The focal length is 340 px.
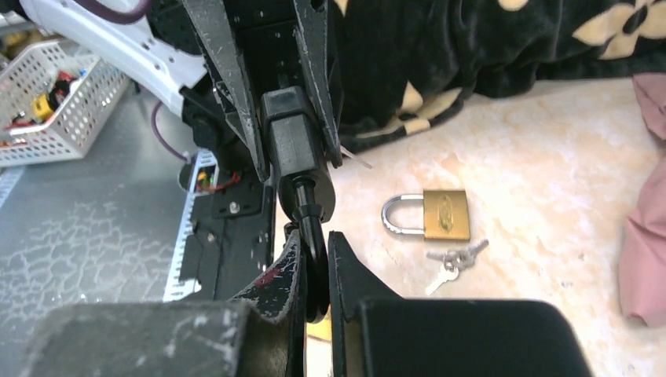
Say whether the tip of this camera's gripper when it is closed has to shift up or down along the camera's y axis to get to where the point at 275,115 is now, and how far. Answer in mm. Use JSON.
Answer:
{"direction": "up", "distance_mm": 55}

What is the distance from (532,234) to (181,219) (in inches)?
17.58

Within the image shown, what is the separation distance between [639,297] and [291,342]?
0.38 m

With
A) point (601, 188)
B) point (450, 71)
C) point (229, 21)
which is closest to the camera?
point (229, 21)

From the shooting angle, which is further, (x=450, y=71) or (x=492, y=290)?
(x=450, y=71)

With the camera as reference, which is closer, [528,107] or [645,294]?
[645,294]

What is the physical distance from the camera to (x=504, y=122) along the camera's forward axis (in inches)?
18.81

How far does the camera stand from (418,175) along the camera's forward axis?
452mm

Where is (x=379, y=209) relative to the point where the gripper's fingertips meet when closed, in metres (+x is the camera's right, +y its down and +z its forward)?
(0.063, 0.003, 0.283)

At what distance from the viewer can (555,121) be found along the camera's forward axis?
0.46 m

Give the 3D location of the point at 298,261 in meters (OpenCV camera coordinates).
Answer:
(-0.011, 0.022, 0.105)

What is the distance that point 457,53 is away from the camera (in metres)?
0.44

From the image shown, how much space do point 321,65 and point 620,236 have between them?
1.252 feet

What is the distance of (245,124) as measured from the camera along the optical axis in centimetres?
16.4

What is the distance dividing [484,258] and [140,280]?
416mm

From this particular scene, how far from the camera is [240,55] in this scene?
0.17m

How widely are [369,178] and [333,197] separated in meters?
0.31

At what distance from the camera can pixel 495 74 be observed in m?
0.48

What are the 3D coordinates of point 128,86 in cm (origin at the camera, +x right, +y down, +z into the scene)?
(-43.1, -21.9, 70.8)

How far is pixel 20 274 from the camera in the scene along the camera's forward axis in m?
0.47

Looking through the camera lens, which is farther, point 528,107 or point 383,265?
point 528,107

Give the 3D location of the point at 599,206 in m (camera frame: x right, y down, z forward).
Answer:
(0.303, 0.017, 0.382)

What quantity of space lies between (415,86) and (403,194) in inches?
5.86

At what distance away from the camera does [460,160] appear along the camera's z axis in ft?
1.49

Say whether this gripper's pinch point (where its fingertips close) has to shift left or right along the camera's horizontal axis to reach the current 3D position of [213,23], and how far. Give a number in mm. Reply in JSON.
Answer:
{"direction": "left", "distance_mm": 55}

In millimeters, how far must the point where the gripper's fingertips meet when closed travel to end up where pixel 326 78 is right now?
79

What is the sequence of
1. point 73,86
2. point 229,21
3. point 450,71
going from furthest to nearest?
point 73,86 > point 450,71 > point 229,21
